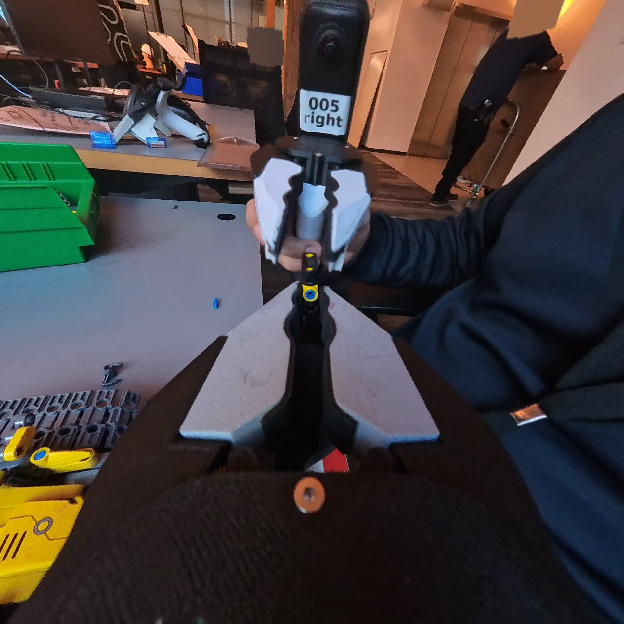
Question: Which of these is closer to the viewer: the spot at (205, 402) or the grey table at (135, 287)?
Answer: Looks like the spot at (205, 402).

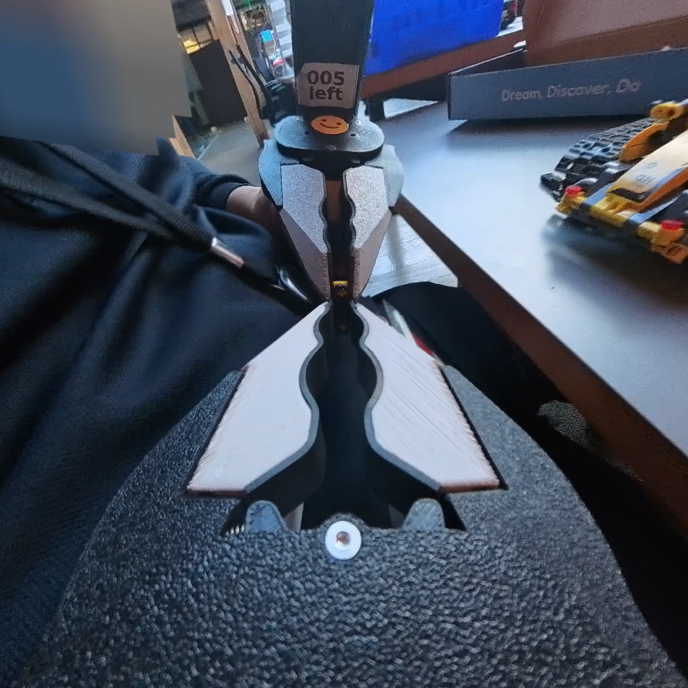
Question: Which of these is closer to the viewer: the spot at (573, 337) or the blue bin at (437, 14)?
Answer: Looks like the spot at (573, 337).

